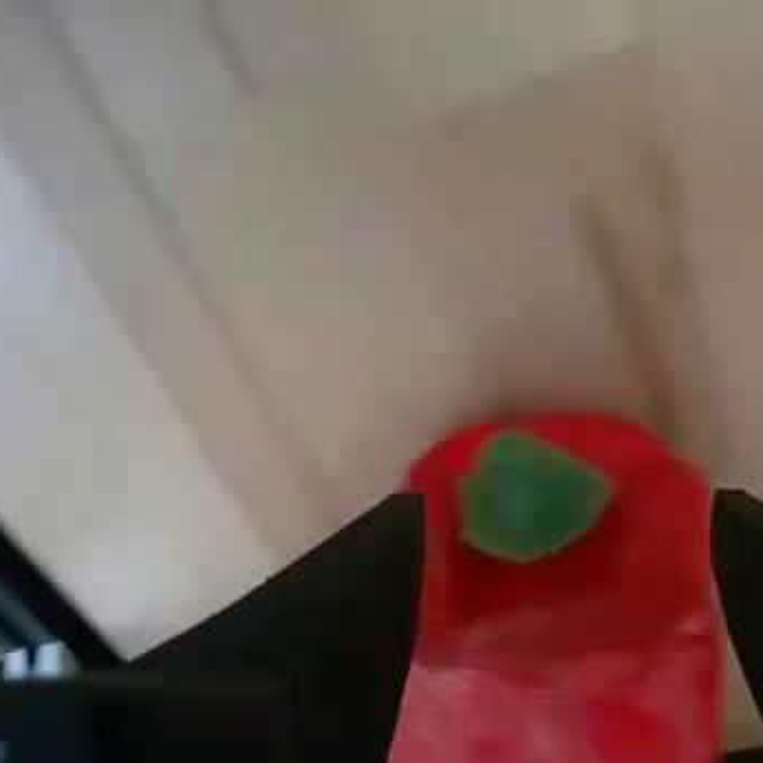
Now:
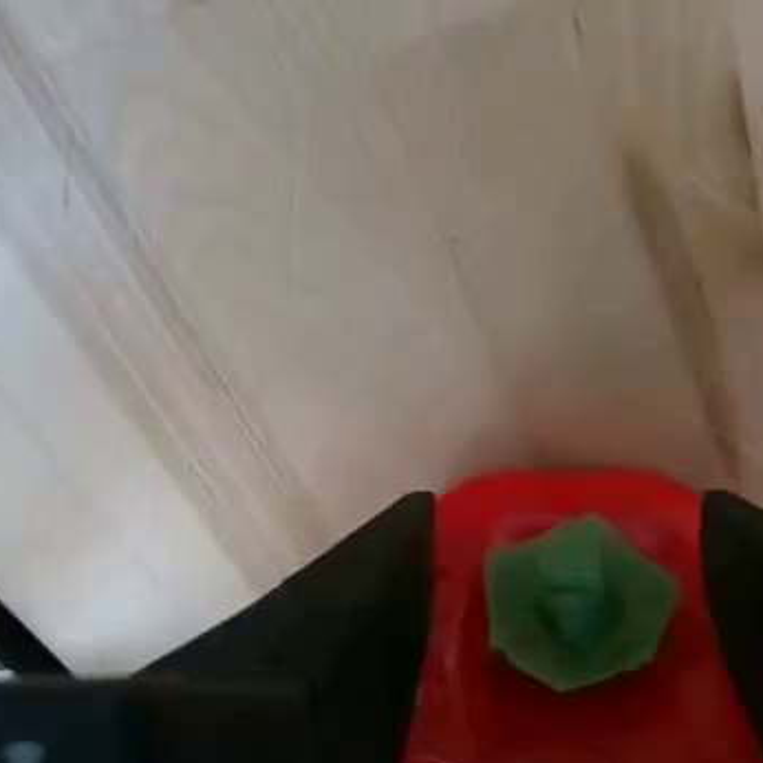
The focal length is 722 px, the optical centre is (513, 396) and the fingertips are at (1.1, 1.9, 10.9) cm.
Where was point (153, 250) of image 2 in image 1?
[198, 264]
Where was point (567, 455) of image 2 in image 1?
[532, 407]
